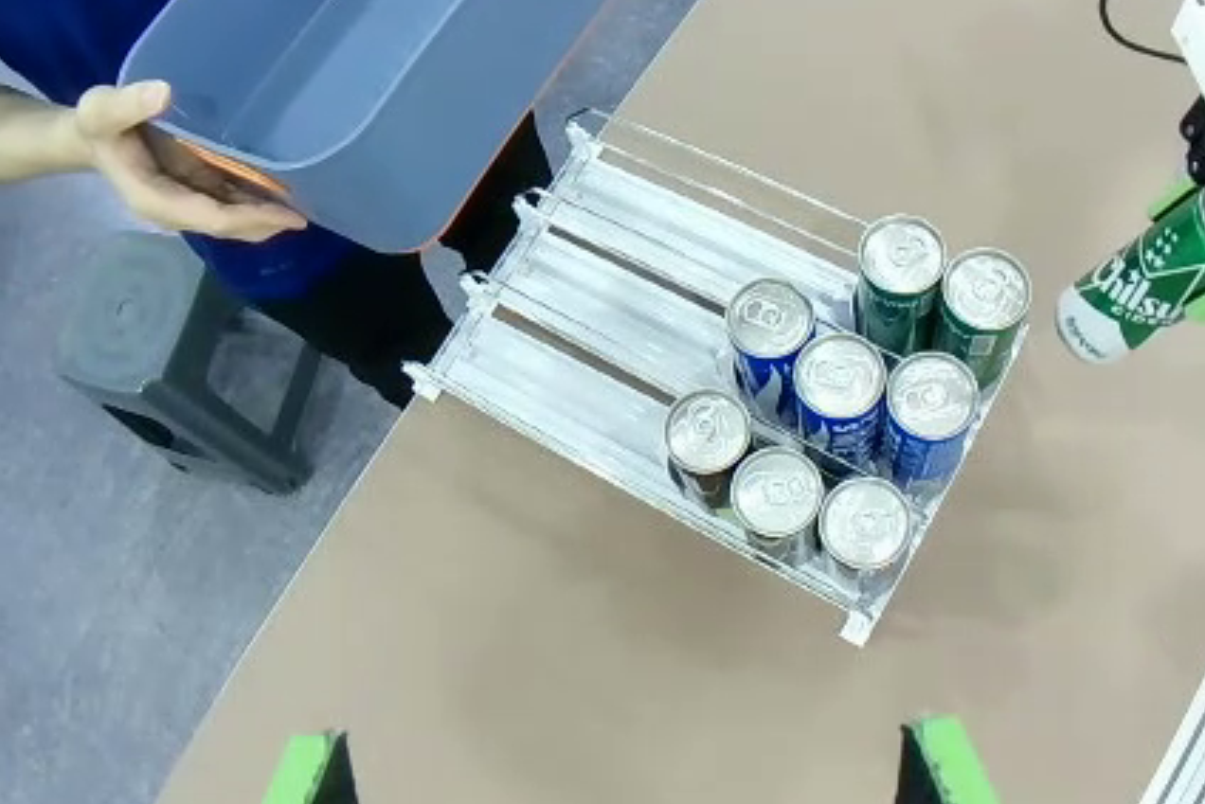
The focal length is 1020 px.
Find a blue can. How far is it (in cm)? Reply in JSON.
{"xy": [836, 367], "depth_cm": 56.4}
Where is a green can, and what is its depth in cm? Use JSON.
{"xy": [981, 311], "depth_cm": 55.7}
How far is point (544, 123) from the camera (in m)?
1.935
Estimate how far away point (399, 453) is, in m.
0.758
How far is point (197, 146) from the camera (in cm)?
47.6
